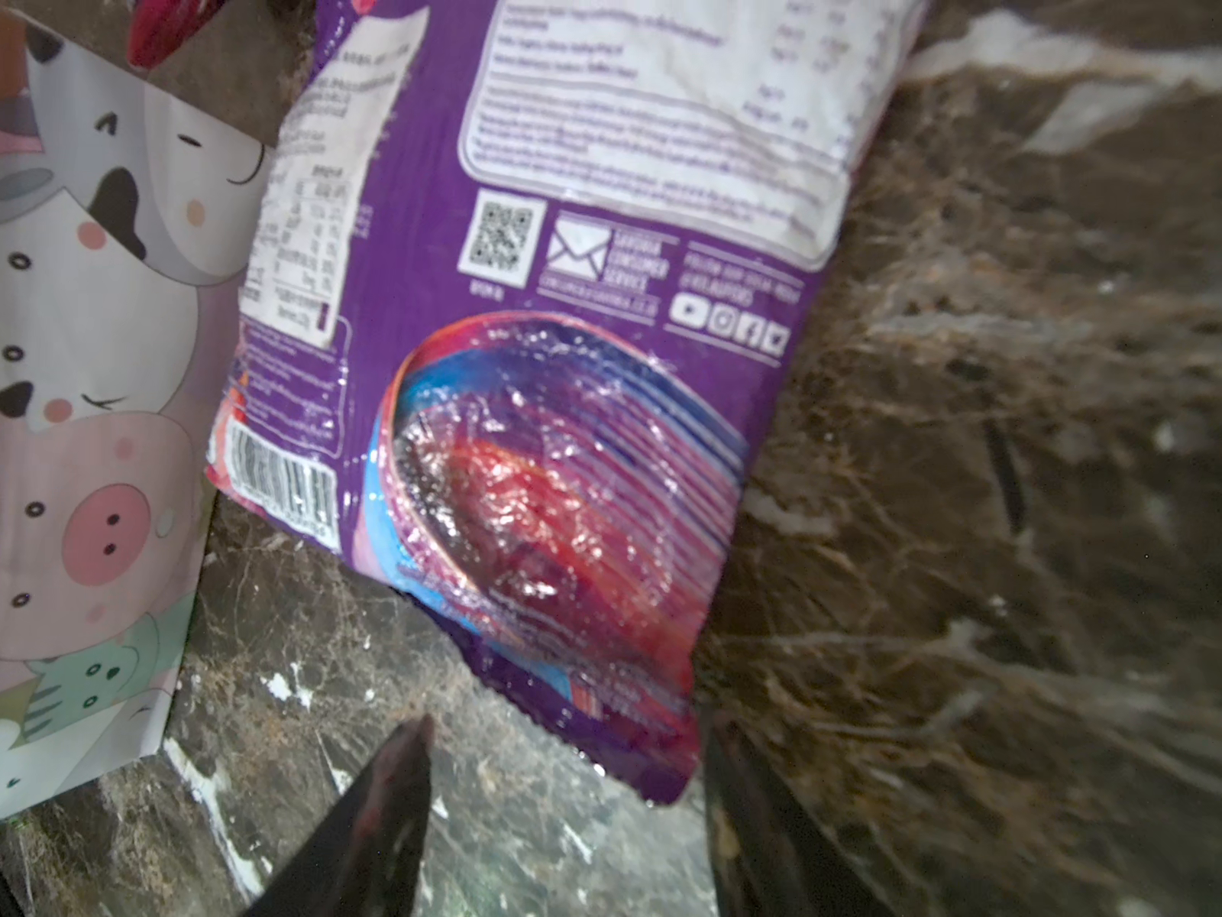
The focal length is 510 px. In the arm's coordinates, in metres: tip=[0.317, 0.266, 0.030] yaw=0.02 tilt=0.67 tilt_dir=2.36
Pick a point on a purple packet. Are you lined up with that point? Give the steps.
Purple packet: at (548, 358)
Going straight down, the gripper lands at: (565, 741)
Error right in the image ≈ 0.007 m (measured in the arm's xy plane; from this camera angle, the point appears left of the landing spot)
Error up in the image ≈ 0.063 m
Image right, in the arm's axes = (cos(yaw), sin(yaw)) = (cos(0.02), sin(0.02)) = (1.000, 0.020)
Image up, in the arm's axes = (-sin(yaw), cos(yaw)) = (-0.020, 1.000)
Move = error right · image right + error up · image up = 0.007 · (1.000, 0.020) + 0.063 · (-0.020, 1.000) = (0.006, 0.063) m
Target = tip + move = (0.317, 0.266) + (0.006, 0.063) = (0.323, 0.329) m
Length of the move = √(0.006² + 0.063²) = 0.063 m
Lined up (within 0.02 m)? 0.063 ≥ 0.02, so no
